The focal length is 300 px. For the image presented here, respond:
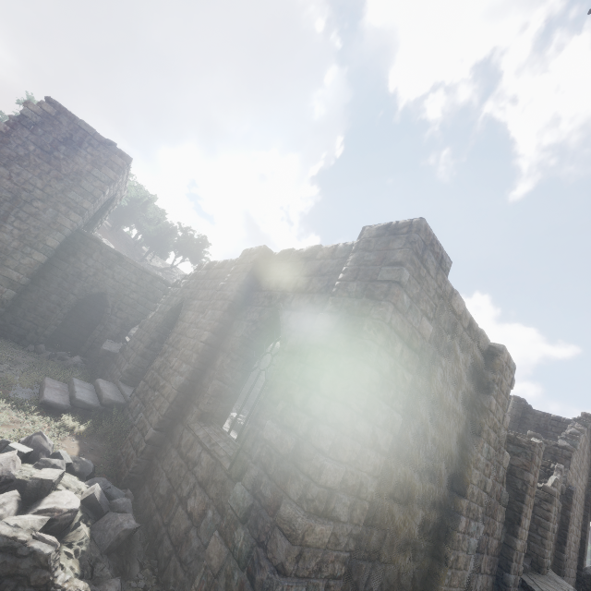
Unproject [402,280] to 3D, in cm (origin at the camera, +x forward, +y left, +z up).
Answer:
(457, -165, 24)

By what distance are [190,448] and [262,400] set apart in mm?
2226

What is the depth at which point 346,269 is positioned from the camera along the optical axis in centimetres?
555

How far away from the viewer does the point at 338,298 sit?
17.2ft

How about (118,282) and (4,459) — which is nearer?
(4,459)

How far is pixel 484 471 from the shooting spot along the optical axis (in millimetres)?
6938

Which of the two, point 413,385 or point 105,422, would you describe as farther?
point 105,422

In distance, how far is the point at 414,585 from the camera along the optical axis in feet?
18.9

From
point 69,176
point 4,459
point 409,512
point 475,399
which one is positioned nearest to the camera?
point 4,459

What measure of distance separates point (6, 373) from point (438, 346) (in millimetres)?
13333

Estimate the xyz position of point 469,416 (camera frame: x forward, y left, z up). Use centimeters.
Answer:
(696, -410, -286)

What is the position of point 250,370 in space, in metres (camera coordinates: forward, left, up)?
(7.01, 1.06, -1.79)

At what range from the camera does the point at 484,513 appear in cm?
807

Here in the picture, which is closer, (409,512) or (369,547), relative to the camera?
(369,547)

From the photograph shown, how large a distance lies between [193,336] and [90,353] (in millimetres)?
10956

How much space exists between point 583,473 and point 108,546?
28.5 meters

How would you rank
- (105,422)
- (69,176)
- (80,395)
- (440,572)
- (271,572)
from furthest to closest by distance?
1. (69,176)
2. (80,395)
3. (105,422)
4. (440,572)
5. (271,572)

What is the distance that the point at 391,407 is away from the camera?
456cm

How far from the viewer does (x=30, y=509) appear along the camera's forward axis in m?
4.16

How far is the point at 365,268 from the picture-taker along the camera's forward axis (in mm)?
5227

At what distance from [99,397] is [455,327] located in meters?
11.2

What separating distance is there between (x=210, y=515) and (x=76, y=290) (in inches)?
599

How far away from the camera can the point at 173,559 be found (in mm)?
4980
